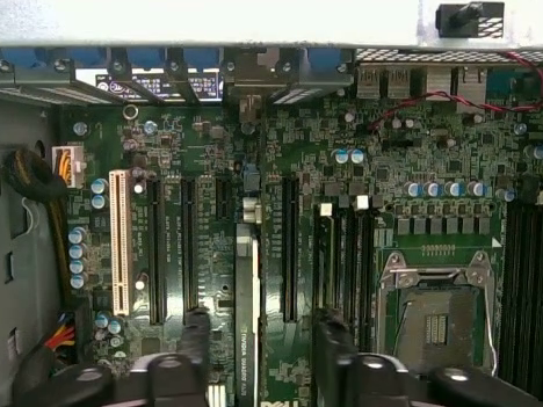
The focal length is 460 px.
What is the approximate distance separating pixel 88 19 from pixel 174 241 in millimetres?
177

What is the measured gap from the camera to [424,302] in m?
0.30

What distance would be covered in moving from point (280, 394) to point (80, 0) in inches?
10.30

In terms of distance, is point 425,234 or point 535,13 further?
point 425,234

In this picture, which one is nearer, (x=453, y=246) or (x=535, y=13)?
(x=535, y=13)

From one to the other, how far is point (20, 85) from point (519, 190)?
28.6 cm

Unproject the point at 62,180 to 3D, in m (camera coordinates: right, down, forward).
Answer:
(-0.109, -0.012, 0.229)

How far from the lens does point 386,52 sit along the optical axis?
0.22m

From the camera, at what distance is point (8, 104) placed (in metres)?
0.21

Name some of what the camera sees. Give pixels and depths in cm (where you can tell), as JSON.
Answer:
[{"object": "empty processor socket", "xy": [437, 320], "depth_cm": 30.3}, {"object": "gpu", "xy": [244, 325]}]

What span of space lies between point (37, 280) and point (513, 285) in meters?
0.29

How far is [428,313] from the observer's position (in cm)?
30.1

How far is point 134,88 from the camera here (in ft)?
0.66

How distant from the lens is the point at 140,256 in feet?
0.91

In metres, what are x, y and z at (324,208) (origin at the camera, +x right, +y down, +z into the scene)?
(0.030, 0.002, 0.266)

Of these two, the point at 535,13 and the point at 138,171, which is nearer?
the point at 535,13

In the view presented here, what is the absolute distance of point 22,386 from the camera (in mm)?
213

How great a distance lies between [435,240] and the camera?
0.974 feet
